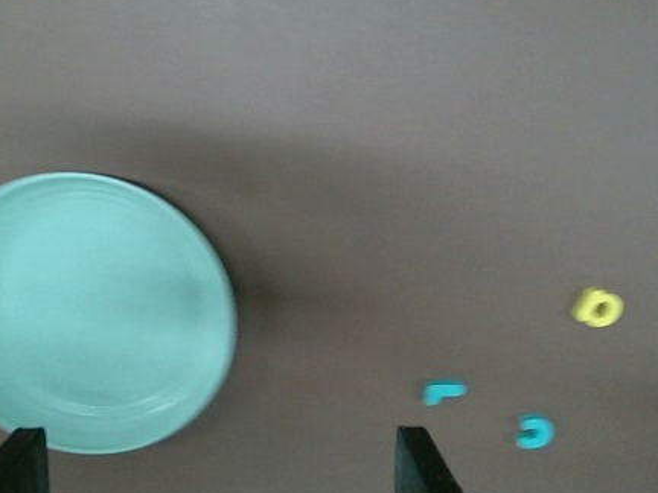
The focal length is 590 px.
Lining my fingers up with the green plate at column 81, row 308 takes a sideways move of 11.3 cm left.
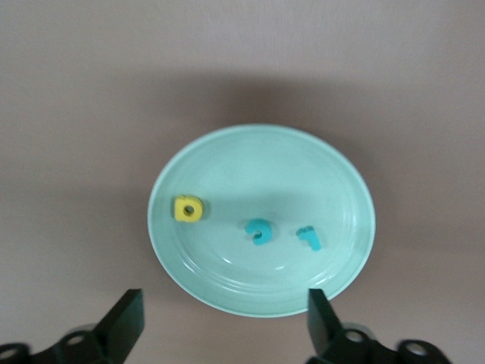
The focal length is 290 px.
Lining my fingers up with the green plate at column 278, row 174 takes a sideways move of 3.9 cm right.
